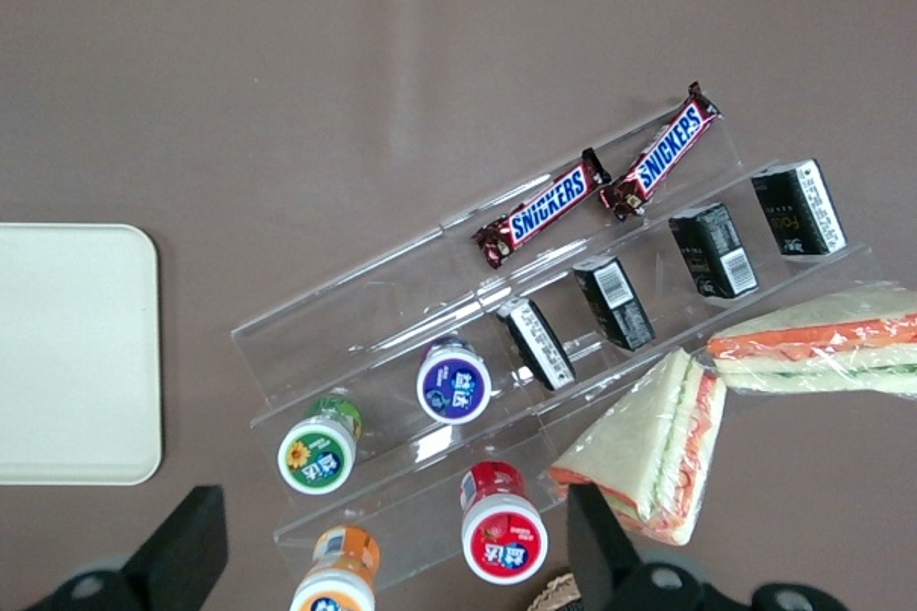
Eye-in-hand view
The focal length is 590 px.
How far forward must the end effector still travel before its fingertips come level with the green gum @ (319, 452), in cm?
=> 26.8 cm
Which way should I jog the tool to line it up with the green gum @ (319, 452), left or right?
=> left
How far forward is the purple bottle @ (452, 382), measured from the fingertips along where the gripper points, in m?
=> 0.272 m
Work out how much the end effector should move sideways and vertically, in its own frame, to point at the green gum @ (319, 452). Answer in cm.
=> left: 8.1 cm, then down: 10.4 cm
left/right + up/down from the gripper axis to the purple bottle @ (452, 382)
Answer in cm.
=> right: 1.8 cm, then down: 5.1 cm
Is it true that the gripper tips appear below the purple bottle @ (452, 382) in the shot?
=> yes
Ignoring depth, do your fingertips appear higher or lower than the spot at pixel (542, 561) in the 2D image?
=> higher
